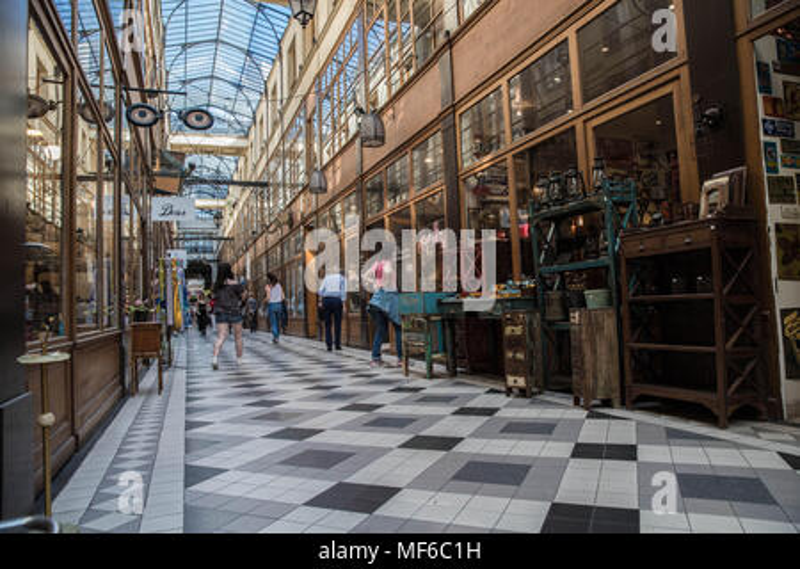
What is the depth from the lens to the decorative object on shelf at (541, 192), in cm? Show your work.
Opposite edges: (540, 174), (540, 210)
Physical span parallel to the image plane: about 31.0 cm
Span in the image = 210 - 174 = 36 px
Focal length: about 510 px
Depth = focal length * physical span / span in the image = 510 * 31.0 / 36 = 439.2 cm
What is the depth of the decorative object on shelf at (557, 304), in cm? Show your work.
Opposite edges: (555, 290), (555, 321)
Physical span parallel to the image plane: about 26.2 cm
Span in the image = 321 - 290 = 31 px
Depth = focal length * physical span / span in the image = 510 * 26.2 / 31 = 431.0 cm
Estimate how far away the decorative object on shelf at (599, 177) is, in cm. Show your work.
Opposite edges: (598, 158), (598, 192)
Physical span parallel to the image plane: about 26.2 cm
Span in the image = 192 - 158 = 34 px
Depth = focal length * physical span / span in the image = 510 * 26.2 / 34 = 393.0 cm
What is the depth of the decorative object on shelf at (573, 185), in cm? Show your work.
Opposite edges: (571, 167), (577, 199)
Physical span parallel to the image plane: about 26.7 cm
Span in the image = sqrt((577 - 571)^2 + (199 - 167)^2) = 33 px
Depth = focal length * physical span / span in the image = 510 * 26.7 / 33 = 412.6 cm
